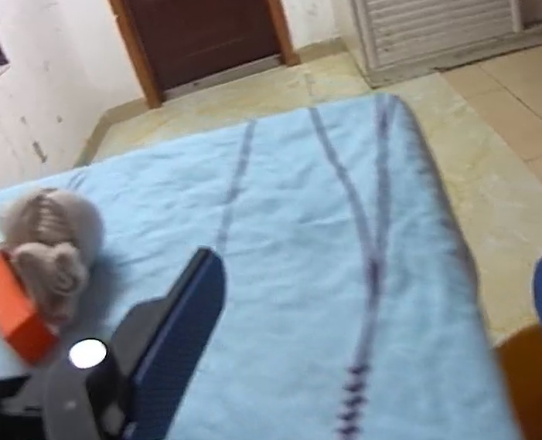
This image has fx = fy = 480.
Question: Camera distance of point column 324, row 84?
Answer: 2.20 m.

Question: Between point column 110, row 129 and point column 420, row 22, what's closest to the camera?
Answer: Point column 420, row 22.

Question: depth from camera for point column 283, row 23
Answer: 2.38 m.

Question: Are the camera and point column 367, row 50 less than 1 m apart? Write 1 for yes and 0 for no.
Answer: 0

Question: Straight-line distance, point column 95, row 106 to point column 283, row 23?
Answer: 1.17 m.

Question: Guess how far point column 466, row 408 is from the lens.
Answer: 0.15 m.

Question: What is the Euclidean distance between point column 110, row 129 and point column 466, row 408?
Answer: 2.70 m.

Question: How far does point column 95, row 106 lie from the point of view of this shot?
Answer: 2.55 m.

